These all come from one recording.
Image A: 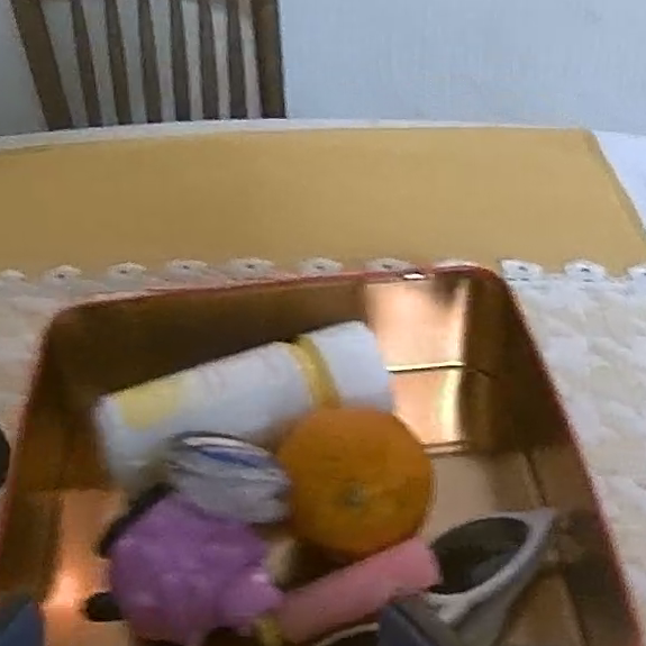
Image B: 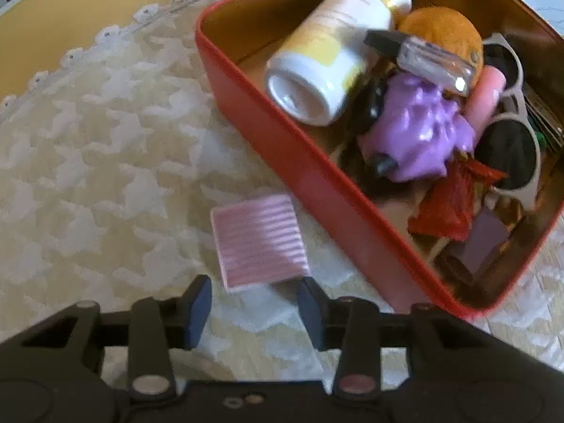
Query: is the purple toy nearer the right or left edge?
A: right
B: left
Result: A
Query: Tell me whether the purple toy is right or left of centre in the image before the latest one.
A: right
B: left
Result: B
